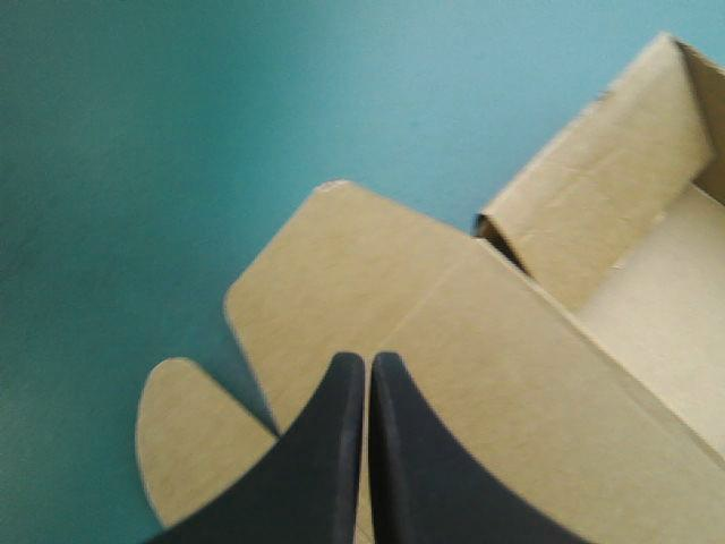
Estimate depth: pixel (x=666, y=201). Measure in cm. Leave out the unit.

40.7

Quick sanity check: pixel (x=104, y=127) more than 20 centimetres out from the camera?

yes

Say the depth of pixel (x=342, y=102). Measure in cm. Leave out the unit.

47.9

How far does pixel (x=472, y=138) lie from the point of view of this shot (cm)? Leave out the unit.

46.4

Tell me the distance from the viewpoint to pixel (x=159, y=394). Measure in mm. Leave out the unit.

395

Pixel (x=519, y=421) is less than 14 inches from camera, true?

yes

